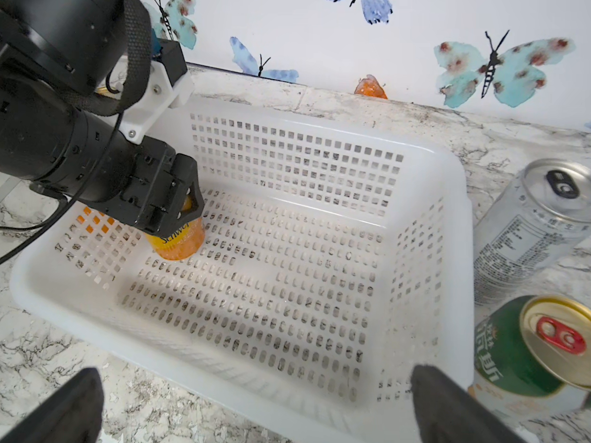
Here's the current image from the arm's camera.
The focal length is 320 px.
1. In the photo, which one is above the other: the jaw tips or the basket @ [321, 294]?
the basket @ [321, 294]
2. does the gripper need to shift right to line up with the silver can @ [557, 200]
yes
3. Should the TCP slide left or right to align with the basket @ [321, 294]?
right
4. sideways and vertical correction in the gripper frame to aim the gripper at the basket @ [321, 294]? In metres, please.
0.075 to the right and 0.145 down
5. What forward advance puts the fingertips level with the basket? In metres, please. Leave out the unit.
0.207
